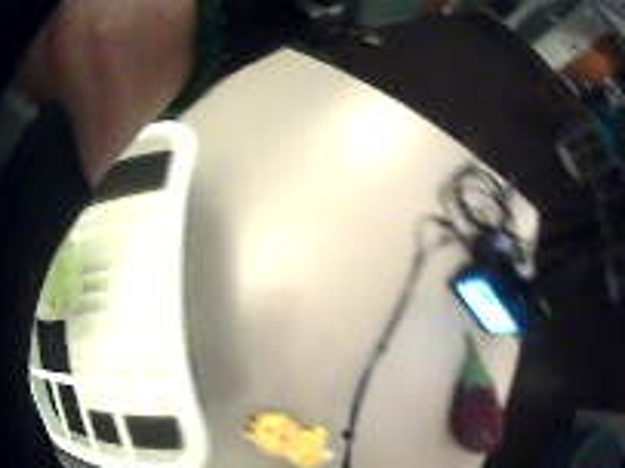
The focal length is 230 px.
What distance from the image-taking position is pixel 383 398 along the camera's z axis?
280 millimetres

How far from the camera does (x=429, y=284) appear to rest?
331 mm

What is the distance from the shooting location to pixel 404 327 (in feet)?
1.02

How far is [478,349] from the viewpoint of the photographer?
0.29 m

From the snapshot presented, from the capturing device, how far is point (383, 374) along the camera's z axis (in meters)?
0.29

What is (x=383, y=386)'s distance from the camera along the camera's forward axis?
0.28 m

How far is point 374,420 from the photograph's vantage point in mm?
269
